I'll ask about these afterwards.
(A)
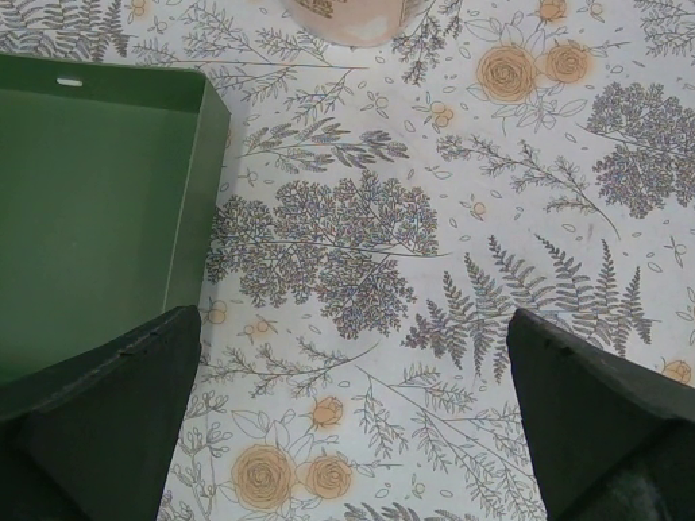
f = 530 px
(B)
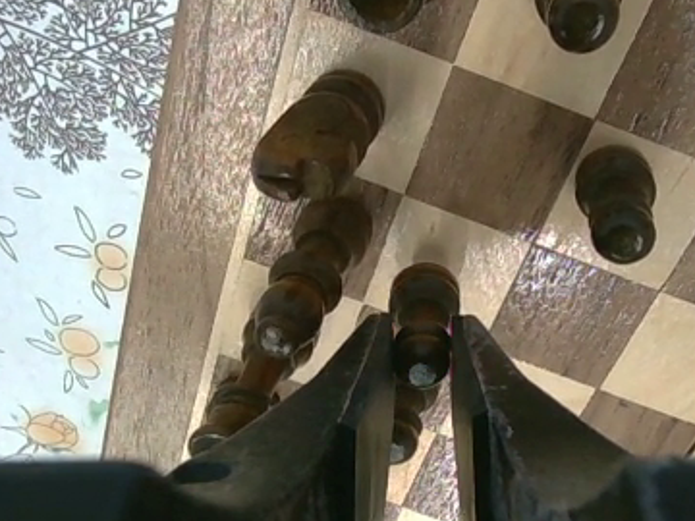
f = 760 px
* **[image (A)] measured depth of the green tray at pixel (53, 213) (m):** 0.343
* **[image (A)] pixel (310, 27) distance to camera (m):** 0.338
